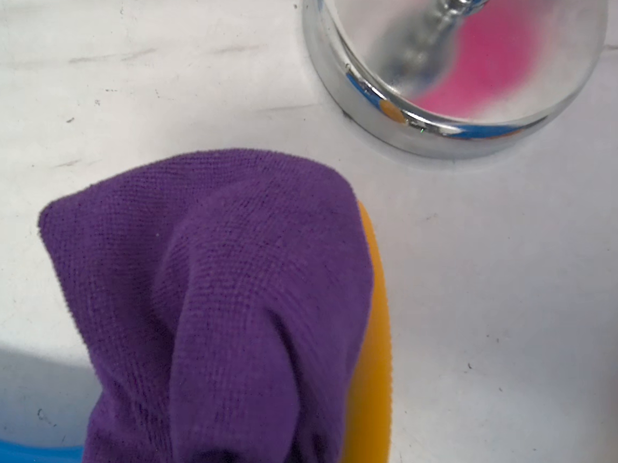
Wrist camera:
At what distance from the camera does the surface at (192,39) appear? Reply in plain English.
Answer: The surface at (192,39) sits about 18.7 centimeters away.
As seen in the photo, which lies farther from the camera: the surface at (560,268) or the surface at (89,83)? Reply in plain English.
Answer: Looks like the surface at (560,268).
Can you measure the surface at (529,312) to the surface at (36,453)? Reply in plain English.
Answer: Around 24.0 centimeters, point to point.
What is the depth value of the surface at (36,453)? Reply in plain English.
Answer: That's 13.5 centimeters.
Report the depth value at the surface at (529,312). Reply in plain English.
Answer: Roughly 20.6 centimeters from the viewpoint.
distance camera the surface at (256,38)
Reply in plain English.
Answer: Roughly 19.6 centimeters.
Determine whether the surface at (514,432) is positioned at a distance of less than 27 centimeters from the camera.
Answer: yep
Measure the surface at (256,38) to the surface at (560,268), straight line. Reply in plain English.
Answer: 19.3 centimeters or so.
